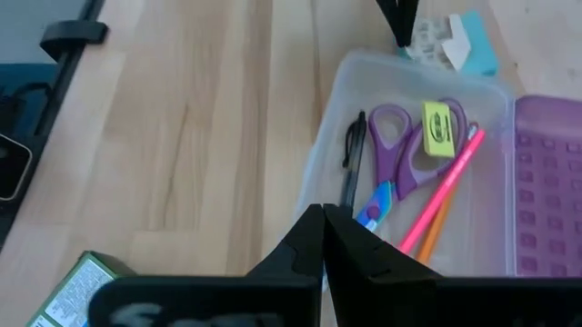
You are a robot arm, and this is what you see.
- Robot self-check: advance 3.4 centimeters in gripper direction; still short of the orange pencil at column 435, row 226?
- Yep.
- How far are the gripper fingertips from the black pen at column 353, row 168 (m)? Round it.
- 0.12 meters.
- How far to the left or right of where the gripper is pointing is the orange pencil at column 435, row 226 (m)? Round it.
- Right: 0.09 meters.
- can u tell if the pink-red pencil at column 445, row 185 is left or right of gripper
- Right.
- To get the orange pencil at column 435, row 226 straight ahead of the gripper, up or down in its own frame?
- Down.
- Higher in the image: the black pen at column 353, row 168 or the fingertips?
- The black pen at column 353, row 168.
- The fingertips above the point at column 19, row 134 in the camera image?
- Nope.
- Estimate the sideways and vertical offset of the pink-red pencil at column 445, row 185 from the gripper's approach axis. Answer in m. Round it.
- Right: 0.10 meters, down: 0.03 meters.
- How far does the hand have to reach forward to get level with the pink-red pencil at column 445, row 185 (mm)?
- 97 millimeters.
